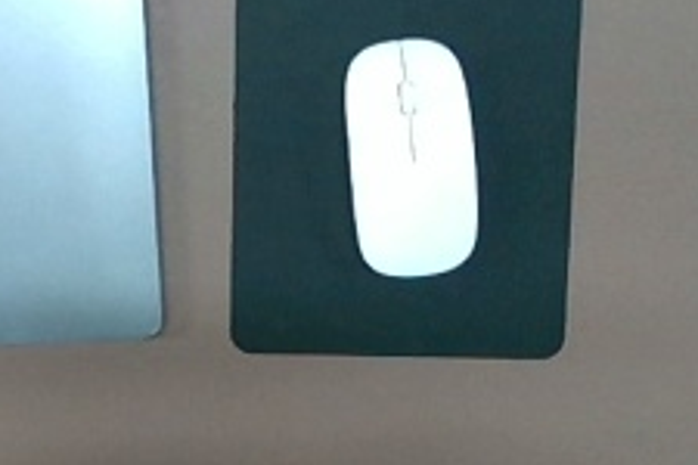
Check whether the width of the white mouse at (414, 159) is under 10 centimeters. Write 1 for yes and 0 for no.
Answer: 1
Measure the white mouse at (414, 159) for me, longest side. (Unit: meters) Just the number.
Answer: 0.112
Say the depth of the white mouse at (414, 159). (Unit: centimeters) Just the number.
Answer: 57.2
